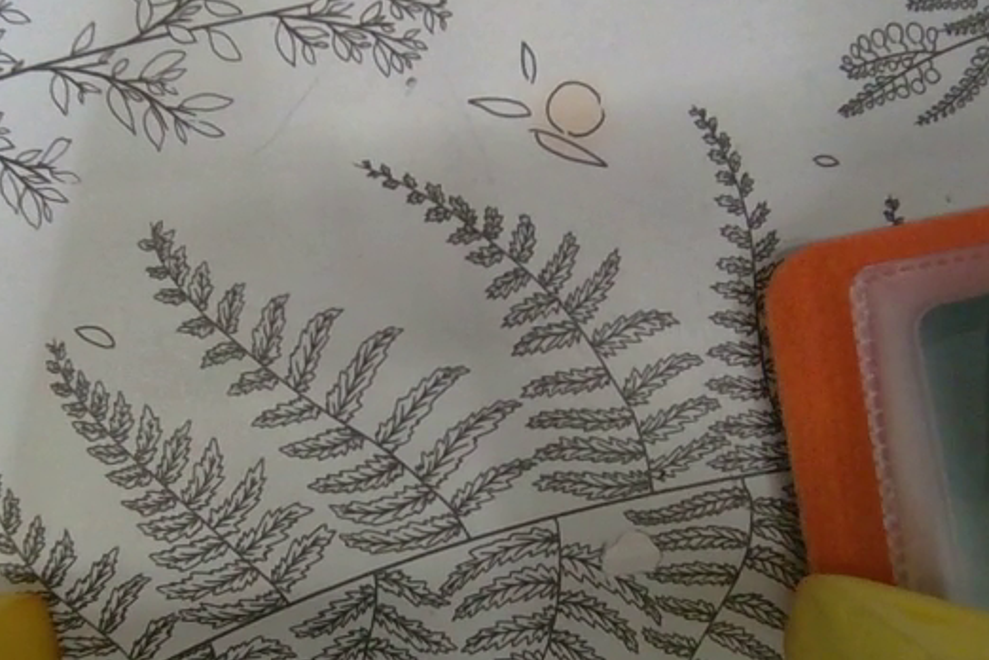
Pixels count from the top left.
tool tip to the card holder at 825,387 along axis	0.01 m
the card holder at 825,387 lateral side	right
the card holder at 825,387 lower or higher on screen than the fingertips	higher
